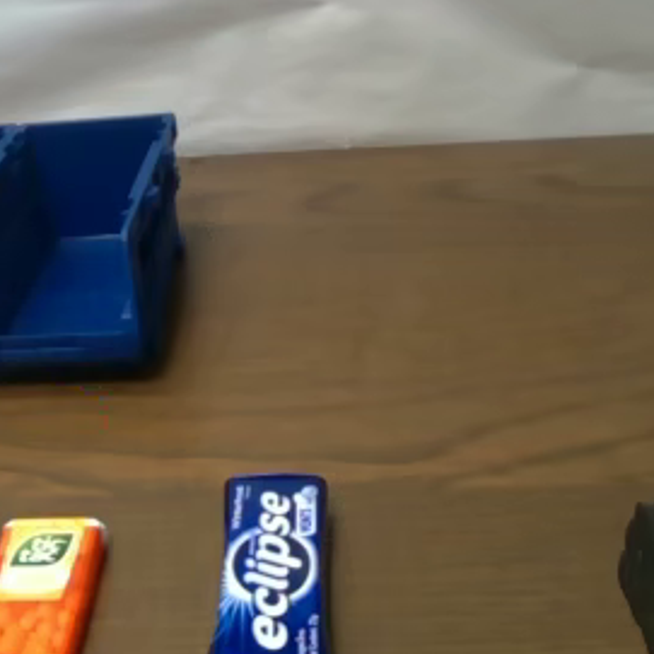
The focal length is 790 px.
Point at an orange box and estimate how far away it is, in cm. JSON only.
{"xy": [22, 638], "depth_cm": 25.6}
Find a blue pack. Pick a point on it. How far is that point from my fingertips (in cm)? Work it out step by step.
Where the fingertips would meet: pixel (265, 501), depth ≈ 9.9 cm
Blue pack: pixel (271, 628), depth ≈ 23.8 cm
Ahead = object depth - fingertip depth = 23.8 - 9.9 = 13.9 cm
Right of the fingertips ≈ 0.2 cm
Down from the fingertips ≈ 8.1 cm
Total distance = √(ahead² + right² + down²) = √(13.9² + 0.2² + 8.1²) = 16.1 cm
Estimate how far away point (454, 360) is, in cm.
38.9
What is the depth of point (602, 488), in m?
0.314
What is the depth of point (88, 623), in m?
0.273
